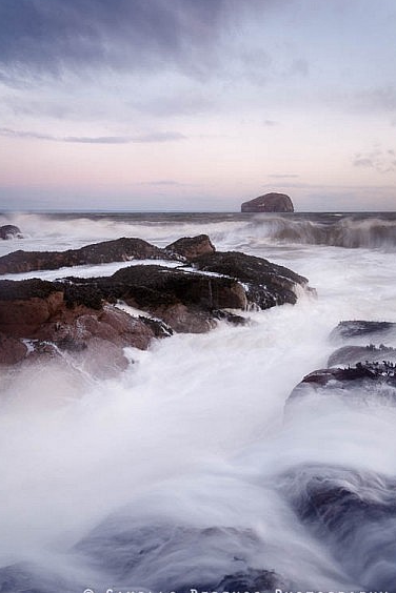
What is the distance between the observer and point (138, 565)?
9.66 feet

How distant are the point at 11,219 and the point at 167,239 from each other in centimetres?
3123

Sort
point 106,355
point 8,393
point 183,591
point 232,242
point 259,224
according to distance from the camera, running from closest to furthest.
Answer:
point 183,591
point 8,393
point 106,355
point 232,242
point 259,224

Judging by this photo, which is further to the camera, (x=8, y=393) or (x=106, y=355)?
(x=106, y=355)

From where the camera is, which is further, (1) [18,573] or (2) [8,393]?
(2) [8,393]

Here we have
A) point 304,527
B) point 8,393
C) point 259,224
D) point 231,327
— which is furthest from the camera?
point 259,224

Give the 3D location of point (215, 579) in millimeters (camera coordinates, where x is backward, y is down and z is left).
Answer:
(-2699, 1912, -117)

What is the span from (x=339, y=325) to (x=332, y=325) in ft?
2.96

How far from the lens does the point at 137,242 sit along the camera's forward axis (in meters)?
15.5

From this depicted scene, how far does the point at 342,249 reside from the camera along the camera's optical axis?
26.3 m

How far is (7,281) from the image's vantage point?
7.37m

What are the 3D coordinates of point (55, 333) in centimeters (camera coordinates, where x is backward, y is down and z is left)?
(-625, 58, 221)

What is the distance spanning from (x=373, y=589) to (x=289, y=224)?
35370 millimetres

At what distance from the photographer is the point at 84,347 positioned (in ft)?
20.5

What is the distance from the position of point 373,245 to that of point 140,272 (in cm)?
2310

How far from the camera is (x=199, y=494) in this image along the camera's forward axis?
378cm

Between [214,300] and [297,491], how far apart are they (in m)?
5.73

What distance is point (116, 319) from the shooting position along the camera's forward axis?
7242 mm

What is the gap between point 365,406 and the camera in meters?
4.98

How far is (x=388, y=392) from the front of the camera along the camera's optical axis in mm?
5151

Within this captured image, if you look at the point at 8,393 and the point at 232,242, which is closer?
the point at 8,393

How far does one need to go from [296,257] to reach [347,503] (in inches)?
761

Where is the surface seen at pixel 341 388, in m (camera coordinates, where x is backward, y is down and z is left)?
(-5.31, 1.22, -1.90)
